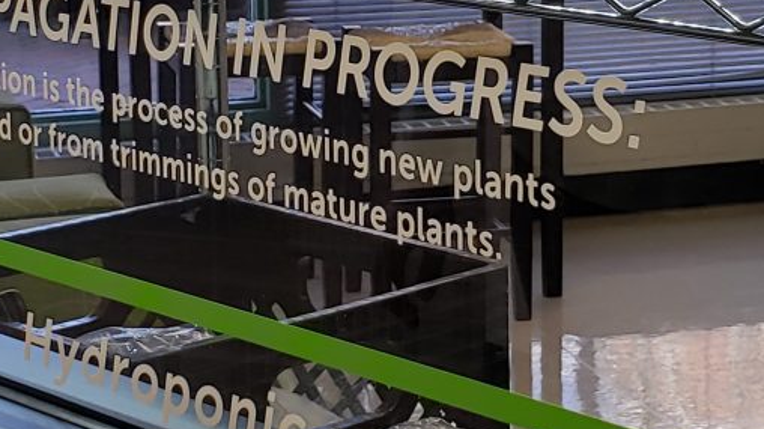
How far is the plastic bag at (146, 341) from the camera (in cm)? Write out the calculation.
Endpoints: (79, 341), (214, 338)
True size ≈ 9.5 cm
Size in the image = √((214 - 79)² + (341 - 338)²) = 135 px
Focal length ≈ 1770 px
Distance from the camera = focal length · true size / size in the image = 1770 · 9.5 / 135 = 124.6 cm
